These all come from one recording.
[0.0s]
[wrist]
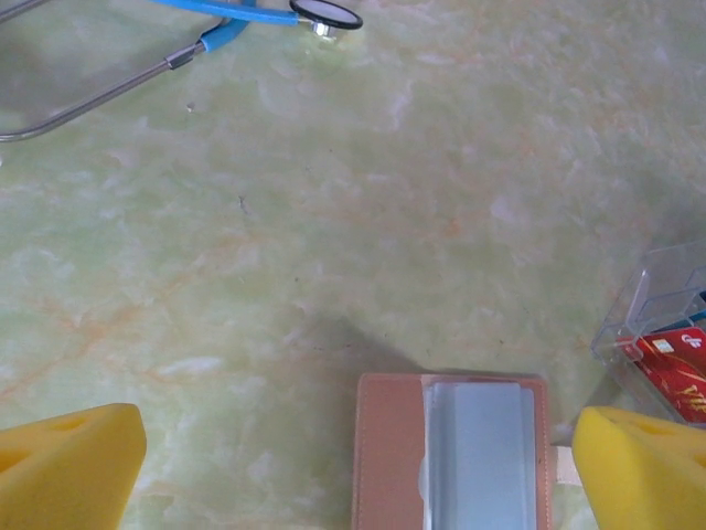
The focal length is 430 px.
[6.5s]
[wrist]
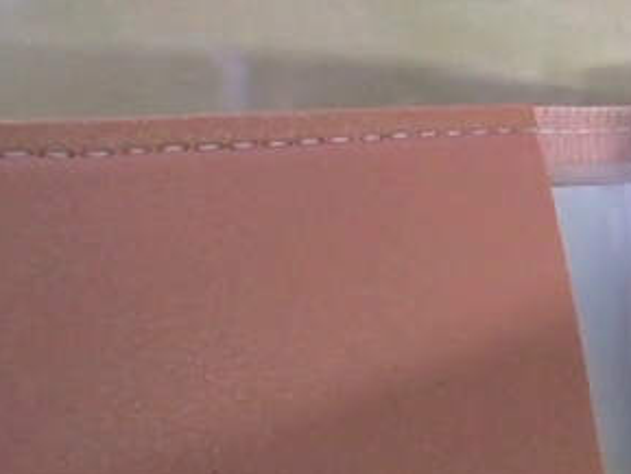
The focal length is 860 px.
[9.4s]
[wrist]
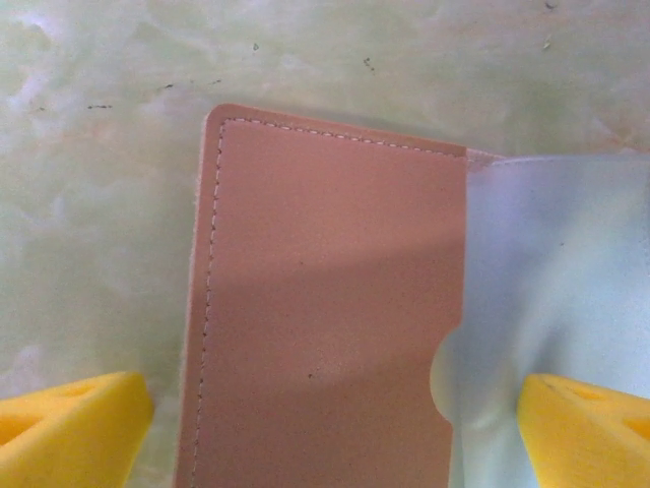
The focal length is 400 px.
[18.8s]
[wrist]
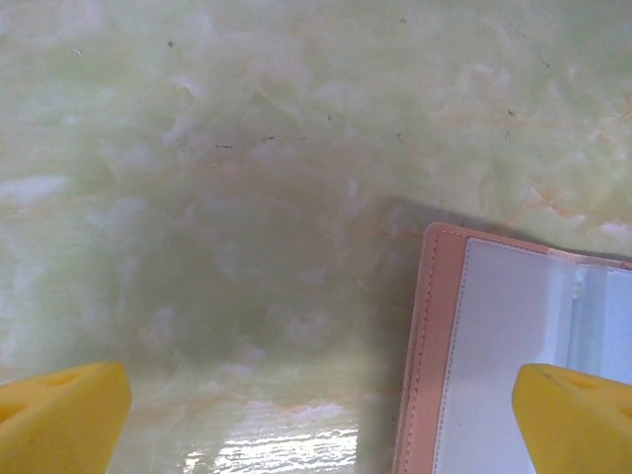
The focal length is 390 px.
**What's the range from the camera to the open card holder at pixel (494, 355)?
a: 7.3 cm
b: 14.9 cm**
b

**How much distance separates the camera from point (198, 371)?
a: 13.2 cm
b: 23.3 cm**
a

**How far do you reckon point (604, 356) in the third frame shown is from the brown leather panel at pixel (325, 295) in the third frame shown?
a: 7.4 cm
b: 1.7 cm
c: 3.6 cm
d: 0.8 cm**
a

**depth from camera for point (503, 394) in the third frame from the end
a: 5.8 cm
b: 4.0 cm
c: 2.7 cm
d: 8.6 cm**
d

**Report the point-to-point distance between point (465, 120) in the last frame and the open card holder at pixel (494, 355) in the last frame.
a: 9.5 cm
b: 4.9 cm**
a

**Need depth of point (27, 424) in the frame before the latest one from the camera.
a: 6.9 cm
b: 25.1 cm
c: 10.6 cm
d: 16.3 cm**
a

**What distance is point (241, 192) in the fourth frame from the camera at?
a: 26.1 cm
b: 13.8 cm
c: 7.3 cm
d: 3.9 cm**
b

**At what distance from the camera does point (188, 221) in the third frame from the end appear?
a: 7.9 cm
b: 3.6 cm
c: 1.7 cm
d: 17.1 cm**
a

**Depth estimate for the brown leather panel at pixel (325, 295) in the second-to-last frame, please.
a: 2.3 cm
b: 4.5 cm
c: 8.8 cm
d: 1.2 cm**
c

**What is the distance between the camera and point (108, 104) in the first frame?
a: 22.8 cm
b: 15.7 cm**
a

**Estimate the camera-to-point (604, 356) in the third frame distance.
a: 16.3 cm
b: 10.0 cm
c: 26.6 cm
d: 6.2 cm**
b

